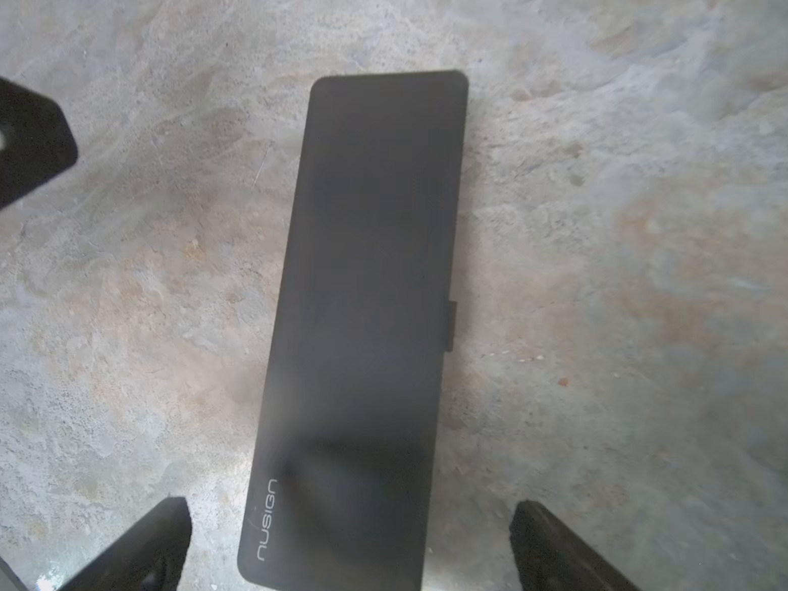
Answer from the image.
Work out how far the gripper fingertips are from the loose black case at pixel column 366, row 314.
7.1 centimetres
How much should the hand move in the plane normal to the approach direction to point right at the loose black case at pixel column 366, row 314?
right by 0.1 centimetres, up by 2.4 centimetres
